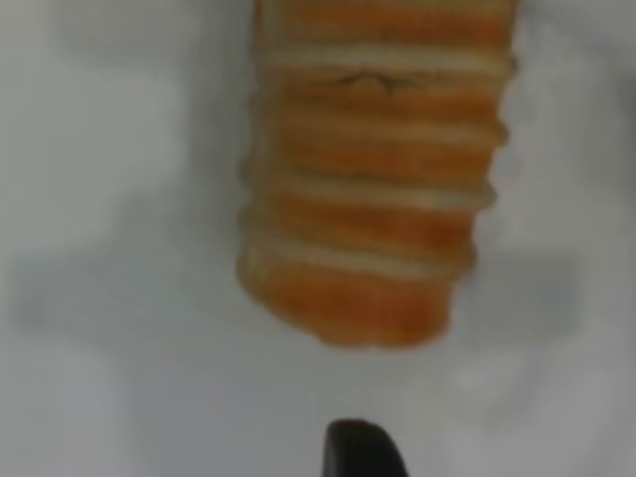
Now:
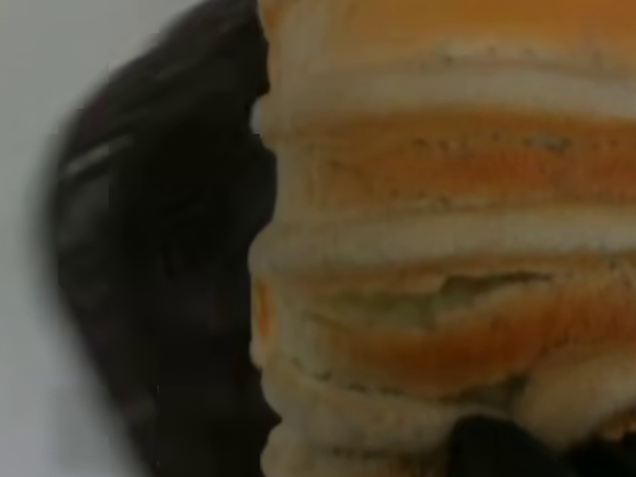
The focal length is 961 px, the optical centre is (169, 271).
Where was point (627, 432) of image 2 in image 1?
on the gripper
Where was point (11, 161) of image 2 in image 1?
out of view
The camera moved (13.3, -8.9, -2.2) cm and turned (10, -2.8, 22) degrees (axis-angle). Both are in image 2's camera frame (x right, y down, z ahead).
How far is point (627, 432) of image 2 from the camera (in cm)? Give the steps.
In image 1: it moves with the camera, so can't triangulate
Depth by eye ~ 11.0 cm
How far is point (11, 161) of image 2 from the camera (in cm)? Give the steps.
In image 1: out of view, so can't triangulate
Depth by eye ~ 28.0 cm
